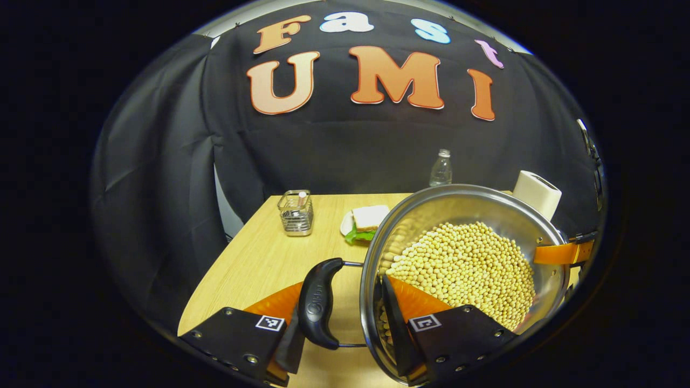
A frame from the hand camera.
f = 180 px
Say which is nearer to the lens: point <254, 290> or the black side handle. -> black side handle
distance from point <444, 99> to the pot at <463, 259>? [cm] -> 48.5
